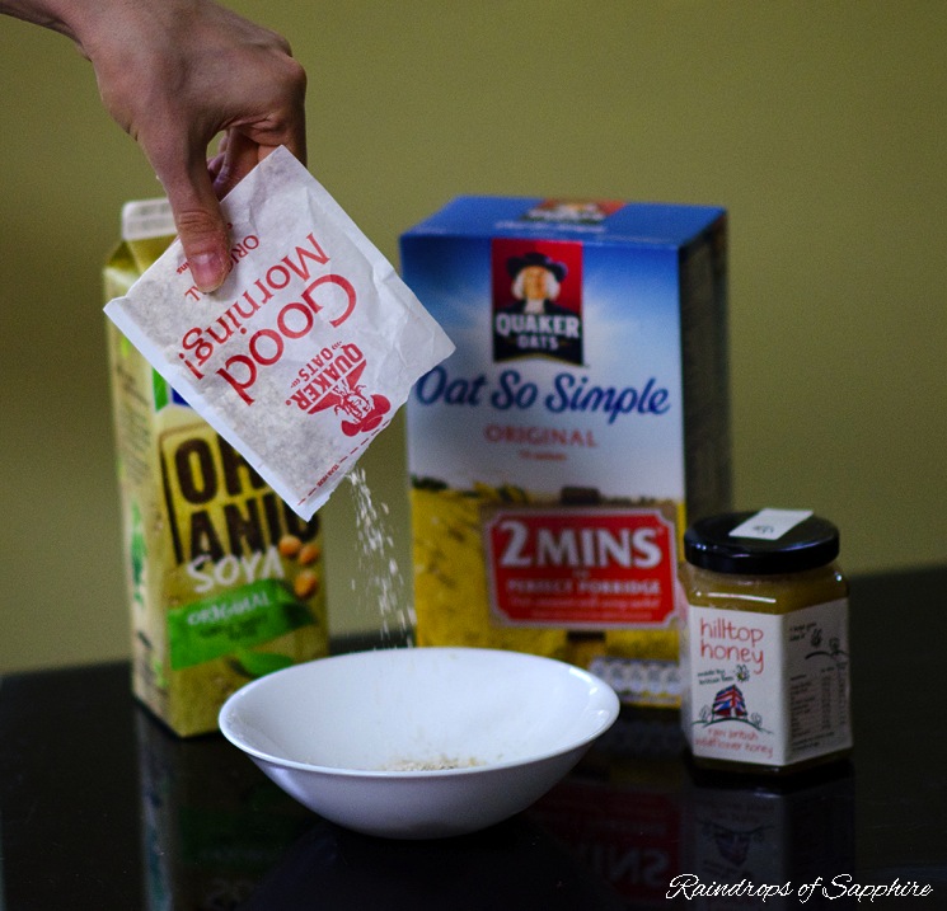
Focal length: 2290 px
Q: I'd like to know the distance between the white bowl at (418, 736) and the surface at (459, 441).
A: Approx. 14.8 centimetres
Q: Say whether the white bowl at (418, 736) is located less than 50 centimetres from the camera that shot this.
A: No
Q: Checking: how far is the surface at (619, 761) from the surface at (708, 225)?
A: Approx. 24.4 centimetres
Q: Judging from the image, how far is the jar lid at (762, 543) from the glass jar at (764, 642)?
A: Approx. 3.9 centimetres
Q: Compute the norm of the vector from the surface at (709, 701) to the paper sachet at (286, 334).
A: Approx. 22.6 centimetres
